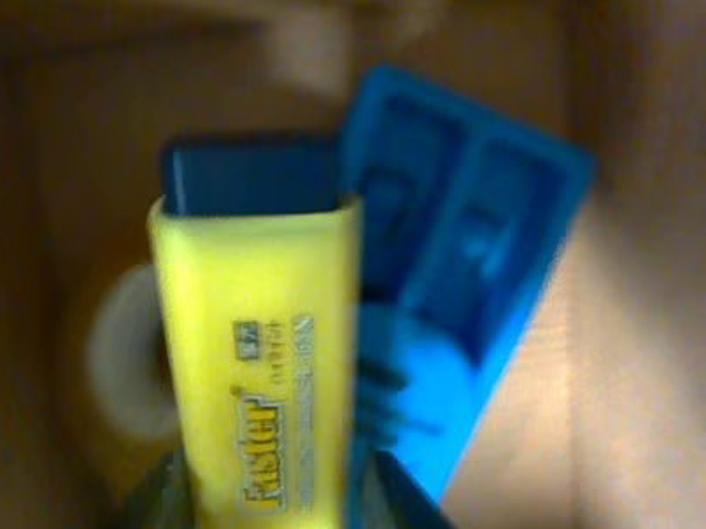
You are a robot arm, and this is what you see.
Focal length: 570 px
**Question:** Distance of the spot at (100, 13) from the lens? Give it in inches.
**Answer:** 4.0 inches

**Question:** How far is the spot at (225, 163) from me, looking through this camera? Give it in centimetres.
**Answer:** 6.5 centimetres

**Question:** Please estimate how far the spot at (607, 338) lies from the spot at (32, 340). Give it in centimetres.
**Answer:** 13.3 centimetres

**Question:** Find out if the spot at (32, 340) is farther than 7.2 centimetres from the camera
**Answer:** Yes

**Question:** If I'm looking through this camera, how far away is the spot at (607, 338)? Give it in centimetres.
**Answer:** 14.3 centimetres

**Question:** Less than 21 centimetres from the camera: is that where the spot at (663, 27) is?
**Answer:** Yes

